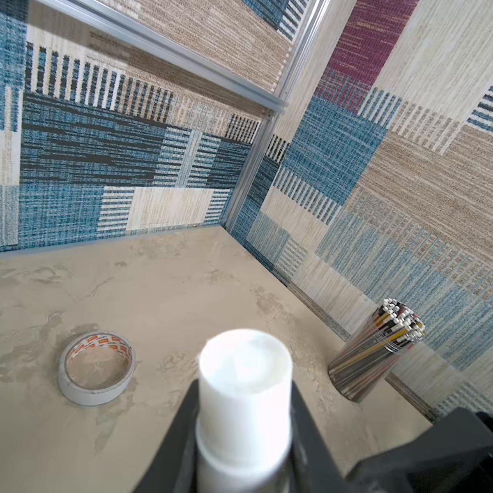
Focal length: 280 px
[request] Rebuilding this photo as paper cutout layers, should the tape roll be placed behind the white plastic cylinder at (244, 435)?
[reply] Yes
[request] Using a depth slice that isolates whichever of the white plastic cylinder at (244, 435) and the tape roll is nearer, would the slice exclude the tape roll?
[reply] Yes
[request] If I tell a helper to swap the white plastic cylinder at (244, 435) with the tape roll, in which direction would they carry the tape roll across the image, right or left?
[reply] Right
[request] After rotating the frame by 180°, which direction from the tape roll, right or left, would you look to find the white plastic cylinder at (244, 435)?
[reply] Left
